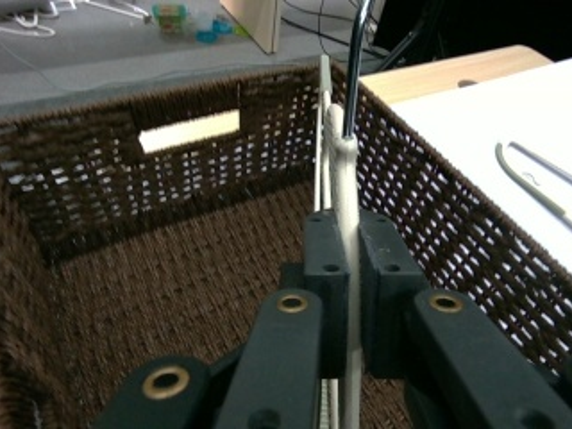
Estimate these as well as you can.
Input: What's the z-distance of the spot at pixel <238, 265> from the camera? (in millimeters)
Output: 324mm
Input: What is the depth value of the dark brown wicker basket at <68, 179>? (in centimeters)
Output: 28.2cm
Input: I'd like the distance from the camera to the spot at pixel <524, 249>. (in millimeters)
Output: 219mm
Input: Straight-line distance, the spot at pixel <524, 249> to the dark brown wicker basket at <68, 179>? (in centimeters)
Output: 30.3cm
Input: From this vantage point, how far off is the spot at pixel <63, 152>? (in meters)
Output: 0.266m
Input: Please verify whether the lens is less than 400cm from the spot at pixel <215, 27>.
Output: yes
